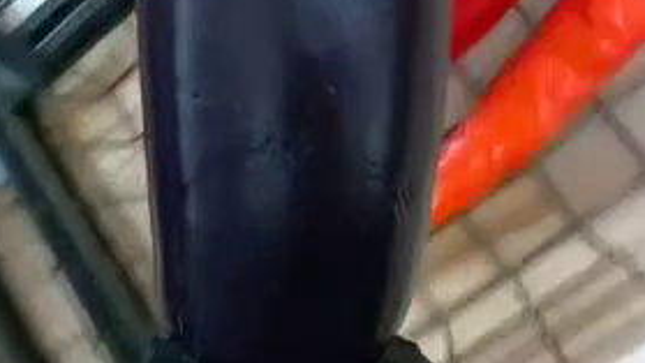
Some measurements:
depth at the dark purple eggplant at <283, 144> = 9.0 cm
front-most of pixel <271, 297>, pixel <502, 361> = Pixel <271, 297>
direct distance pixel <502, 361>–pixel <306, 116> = 20.5 cm
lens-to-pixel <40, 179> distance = 29.5 cm
